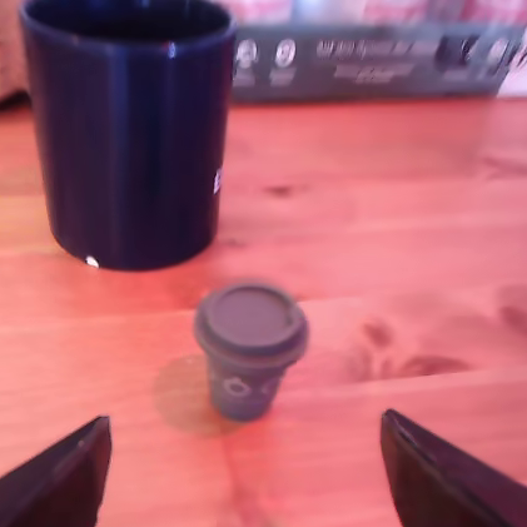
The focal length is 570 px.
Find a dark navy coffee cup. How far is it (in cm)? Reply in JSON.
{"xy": [129, 137], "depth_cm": 20.7}
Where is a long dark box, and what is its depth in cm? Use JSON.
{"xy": [381, 63], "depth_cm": 39.0}
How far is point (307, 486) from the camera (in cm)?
17.9
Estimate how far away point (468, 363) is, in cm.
22.3
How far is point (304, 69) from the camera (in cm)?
37.9
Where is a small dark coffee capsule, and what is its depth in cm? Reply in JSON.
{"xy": [249, 348], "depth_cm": 16.5}
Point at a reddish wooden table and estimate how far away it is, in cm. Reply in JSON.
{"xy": [466, 225], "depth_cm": 29.7}
